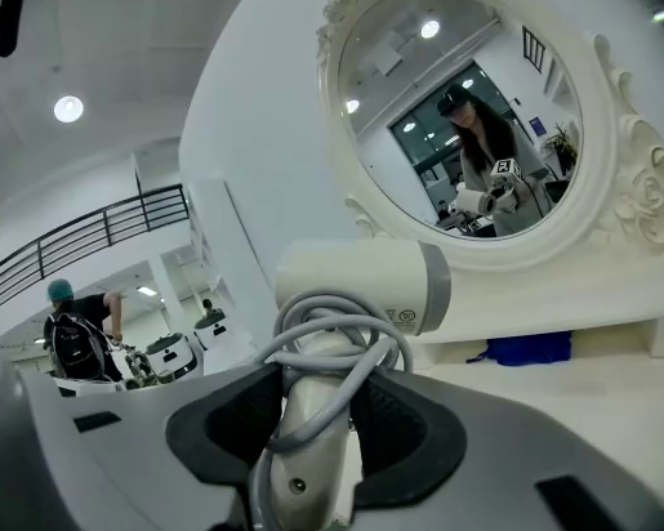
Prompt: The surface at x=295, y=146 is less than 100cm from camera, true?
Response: Yes

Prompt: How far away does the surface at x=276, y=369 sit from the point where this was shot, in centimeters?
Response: Depth: 9.5cm.

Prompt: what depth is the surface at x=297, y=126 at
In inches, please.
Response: Depth: 21.2in.

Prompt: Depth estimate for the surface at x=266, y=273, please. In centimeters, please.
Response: About 116.5cm from the camera.

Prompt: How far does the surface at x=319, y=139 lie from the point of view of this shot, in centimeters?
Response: 49.8cm or so.

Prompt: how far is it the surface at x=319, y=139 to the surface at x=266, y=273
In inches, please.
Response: About 34.2in, straight-line.

